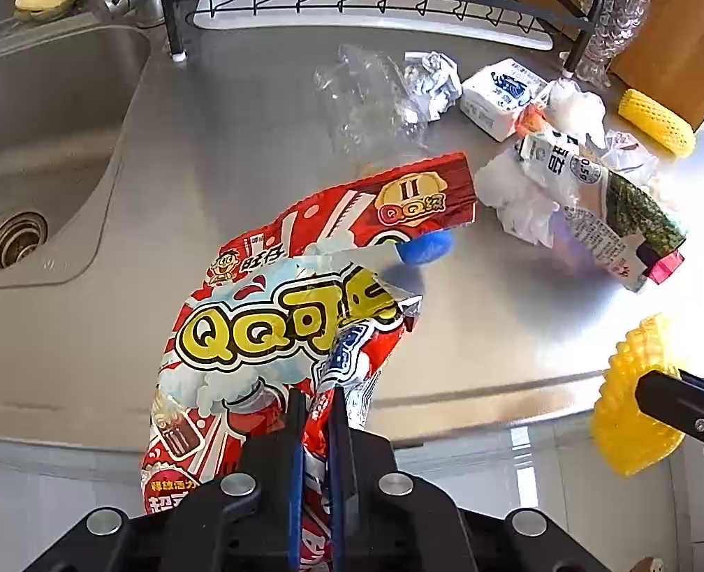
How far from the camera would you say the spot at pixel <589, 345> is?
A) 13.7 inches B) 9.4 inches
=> B
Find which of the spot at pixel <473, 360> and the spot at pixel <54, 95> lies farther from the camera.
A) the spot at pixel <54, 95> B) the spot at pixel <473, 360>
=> A
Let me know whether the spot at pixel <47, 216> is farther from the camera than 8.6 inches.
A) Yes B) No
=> A
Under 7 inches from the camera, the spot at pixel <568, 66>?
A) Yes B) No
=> B
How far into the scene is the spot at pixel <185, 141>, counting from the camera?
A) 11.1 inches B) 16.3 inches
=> A
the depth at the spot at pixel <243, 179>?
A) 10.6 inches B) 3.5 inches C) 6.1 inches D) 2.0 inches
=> A
